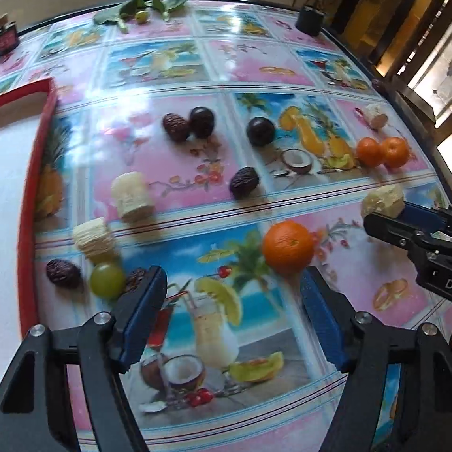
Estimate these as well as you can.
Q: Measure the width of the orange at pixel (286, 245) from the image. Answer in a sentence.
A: That'd be about 34mm.
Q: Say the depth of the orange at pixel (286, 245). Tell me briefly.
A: Depth: 149mm.
